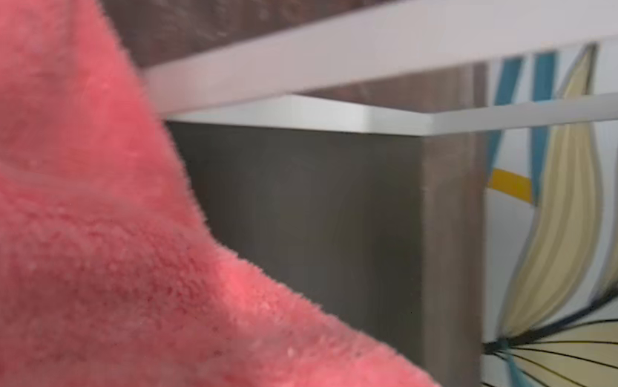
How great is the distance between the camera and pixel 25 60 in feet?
0.316

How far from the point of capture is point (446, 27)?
0.090 m

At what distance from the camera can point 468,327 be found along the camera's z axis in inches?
16.55

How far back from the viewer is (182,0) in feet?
0.550

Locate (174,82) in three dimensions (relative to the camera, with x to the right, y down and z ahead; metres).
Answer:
(-0.035, -0.026, 0.130)

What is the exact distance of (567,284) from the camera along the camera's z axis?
0.443 meters

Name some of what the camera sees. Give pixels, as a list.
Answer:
- cloth [30, 278]

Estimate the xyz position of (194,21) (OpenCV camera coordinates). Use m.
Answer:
(-0.039, -0.053, 0.172)

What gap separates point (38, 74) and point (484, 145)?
1.352ft

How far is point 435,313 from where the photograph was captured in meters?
0.360

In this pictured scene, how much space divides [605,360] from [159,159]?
444 mm

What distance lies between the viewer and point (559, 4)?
8.1cm

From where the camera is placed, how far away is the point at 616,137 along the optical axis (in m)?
0.422
